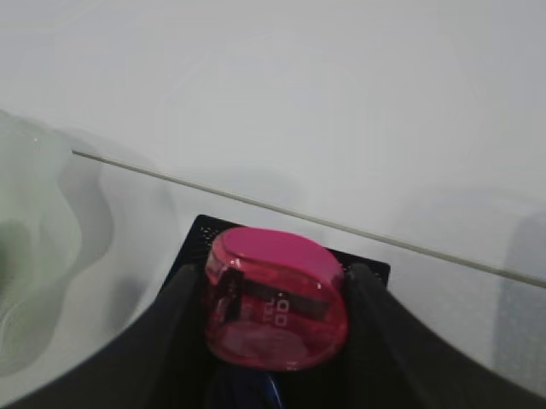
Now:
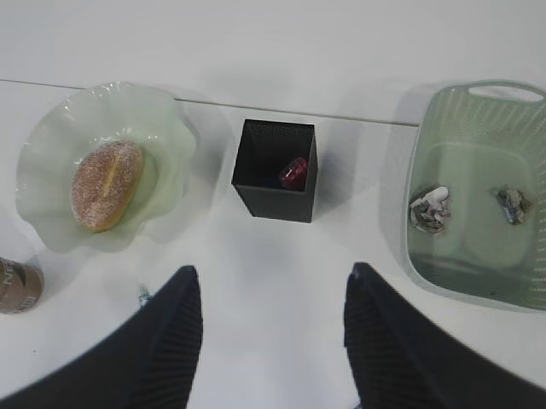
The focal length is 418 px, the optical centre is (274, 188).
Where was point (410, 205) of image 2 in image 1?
out of view
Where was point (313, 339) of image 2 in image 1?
out of view
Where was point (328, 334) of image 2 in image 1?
out of view
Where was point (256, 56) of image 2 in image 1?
[252, 113]
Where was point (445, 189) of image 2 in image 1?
out of view
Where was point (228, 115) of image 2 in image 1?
[178, 201]
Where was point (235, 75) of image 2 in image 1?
[209, 135]
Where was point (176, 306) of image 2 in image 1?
on the gripper
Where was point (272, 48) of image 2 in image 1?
[281, 106]
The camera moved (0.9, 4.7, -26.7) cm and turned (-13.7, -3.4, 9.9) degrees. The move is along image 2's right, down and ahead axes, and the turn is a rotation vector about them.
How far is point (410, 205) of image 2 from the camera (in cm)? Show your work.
Same point in image 1: out of view, so can't triangulate
Depth ≈ 46.3 cm
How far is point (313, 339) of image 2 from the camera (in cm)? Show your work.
Same point in image 1: out of view, so can't triangulate
Depth ≈ 44.1 cm
